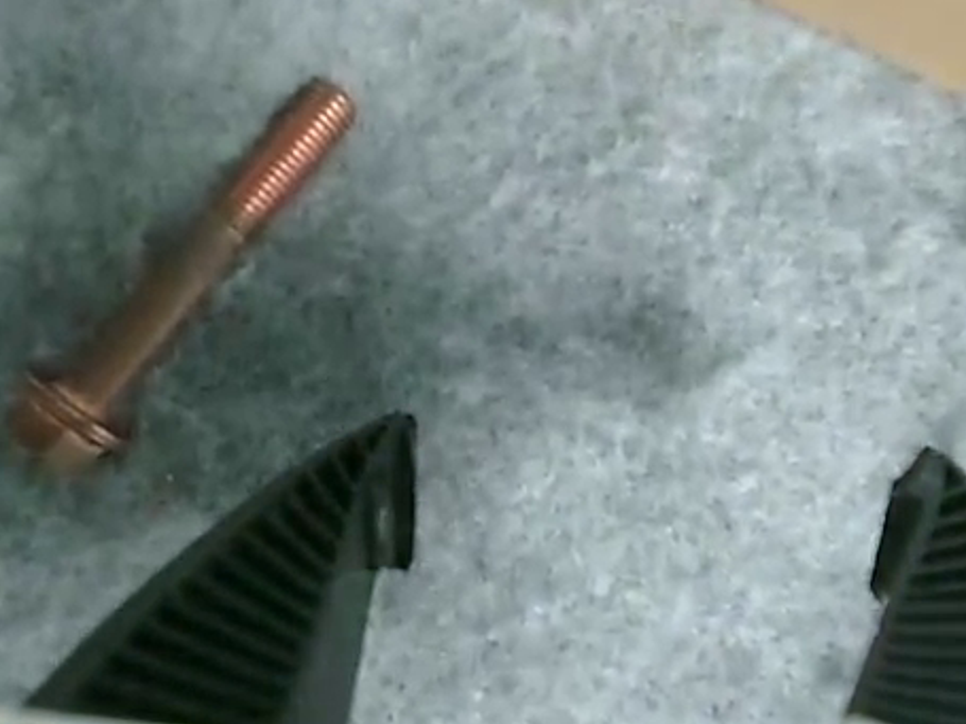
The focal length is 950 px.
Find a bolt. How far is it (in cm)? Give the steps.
Position in the image: (187, 285)
Opposite edges: (32, 453), (354, 117)
Size in the image = √((354 - 32)² + (453 - 117)²) = 465 px
Physical size ≈ 7.3 cm
Distance = focal length · physical size / size in the image = 950 · 7.3 / 465 = 14.9 cm
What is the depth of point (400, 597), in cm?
15.1
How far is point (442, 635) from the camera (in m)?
0.15
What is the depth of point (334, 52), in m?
0.17
